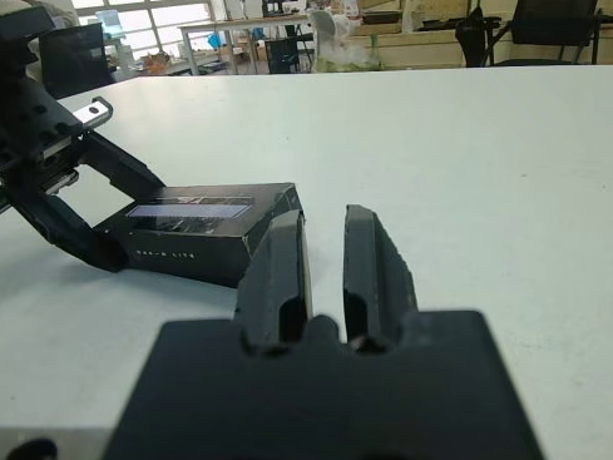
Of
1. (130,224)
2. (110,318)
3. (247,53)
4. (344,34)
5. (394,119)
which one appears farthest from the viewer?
(247,53)

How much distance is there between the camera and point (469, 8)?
89.02 inches

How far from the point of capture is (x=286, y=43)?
138.93 inches

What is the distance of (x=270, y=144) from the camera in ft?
1.281

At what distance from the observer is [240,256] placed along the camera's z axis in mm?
183

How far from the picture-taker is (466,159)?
29.3 cm

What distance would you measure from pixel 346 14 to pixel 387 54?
41.7 cm

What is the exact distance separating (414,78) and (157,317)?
1.841 feet

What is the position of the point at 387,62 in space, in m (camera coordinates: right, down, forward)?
(0.567, -1.167, 2.559)

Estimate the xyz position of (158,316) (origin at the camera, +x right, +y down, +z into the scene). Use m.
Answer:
(-0.071, 0.042, 0.184)

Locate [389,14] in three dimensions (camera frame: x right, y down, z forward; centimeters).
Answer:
(57.2, -149.0, 254.5)

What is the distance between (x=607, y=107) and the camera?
36.1 cm

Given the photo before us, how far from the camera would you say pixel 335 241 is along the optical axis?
0.717 ft

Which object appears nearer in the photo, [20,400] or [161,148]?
[20,400]

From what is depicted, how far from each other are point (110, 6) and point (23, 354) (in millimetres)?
4454

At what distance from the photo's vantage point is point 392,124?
39.7 cm

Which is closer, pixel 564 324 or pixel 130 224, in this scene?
pixel 564 324

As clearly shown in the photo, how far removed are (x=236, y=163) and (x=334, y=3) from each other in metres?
2.973

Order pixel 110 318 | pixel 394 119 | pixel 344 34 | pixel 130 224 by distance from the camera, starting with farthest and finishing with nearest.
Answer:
pixel 344 34, pixel 394 119, pixel 130 224, pixel 110 318

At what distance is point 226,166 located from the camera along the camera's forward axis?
352 mm

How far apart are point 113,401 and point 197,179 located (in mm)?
216

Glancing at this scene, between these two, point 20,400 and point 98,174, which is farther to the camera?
point 98,174

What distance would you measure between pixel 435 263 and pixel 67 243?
198 mm
